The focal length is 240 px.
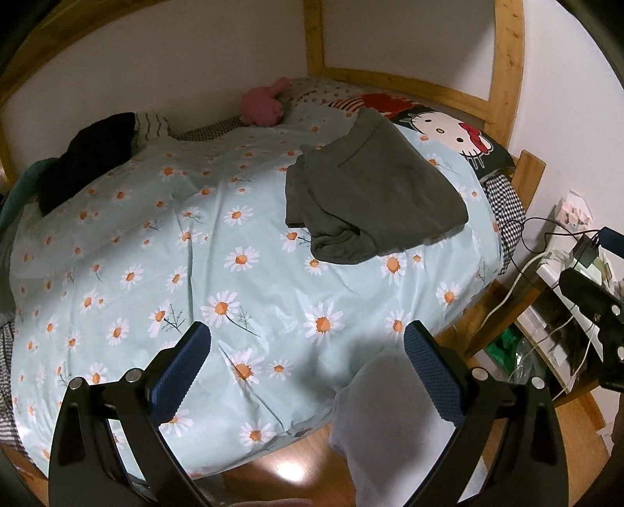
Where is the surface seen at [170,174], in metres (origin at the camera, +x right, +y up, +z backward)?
(-0.377, 0.228, -0.546)

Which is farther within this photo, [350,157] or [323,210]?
[350,157]

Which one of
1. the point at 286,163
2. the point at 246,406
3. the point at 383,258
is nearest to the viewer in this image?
the point at 246,406

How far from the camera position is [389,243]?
13.55 inches

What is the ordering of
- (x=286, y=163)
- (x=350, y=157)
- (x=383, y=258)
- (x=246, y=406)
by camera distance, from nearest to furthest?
(x=246, y=406) → (x=383, y=258) → (x=350, y=157) → (x=286, y=163)

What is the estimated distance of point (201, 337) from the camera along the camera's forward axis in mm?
96

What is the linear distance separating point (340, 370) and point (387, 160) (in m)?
0.374

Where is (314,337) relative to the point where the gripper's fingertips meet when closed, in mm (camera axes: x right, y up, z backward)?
(6, -74, -192)

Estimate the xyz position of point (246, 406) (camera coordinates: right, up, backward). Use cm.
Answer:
(-8.5, -19.6, -27.0)

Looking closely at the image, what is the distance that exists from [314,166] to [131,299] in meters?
0.419

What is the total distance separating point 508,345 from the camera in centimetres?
52.2

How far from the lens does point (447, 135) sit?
478 mm

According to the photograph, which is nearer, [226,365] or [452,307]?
[226,365]

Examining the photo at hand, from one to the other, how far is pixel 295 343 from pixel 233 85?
1304mm

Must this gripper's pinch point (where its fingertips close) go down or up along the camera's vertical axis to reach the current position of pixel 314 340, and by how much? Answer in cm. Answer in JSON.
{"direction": "down", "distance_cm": 7.8}

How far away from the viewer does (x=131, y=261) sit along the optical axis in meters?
0.406

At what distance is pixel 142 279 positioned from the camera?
0.374 m

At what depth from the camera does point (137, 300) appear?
341 millimetres

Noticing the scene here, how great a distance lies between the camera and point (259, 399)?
0.284 metres

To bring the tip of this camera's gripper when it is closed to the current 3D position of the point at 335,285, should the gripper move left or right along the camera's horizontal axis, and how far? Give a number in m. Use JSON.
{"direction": "right", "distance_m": 0.038}

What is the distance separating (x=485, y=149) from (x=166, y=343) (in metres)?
0.812

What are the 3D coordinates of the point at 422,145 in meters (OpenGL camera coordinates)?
(0.272, 0.275, -0.490)

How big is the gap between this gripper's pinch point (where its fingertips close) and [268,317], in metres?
0.208

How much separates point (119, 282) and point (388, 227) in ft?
1.655

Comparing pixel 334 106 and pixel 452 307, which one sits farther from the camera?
pixel 334 106

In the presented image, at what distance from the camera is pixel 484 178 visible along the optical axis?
46.1 centimetres

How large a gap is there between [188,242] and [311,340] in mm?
294
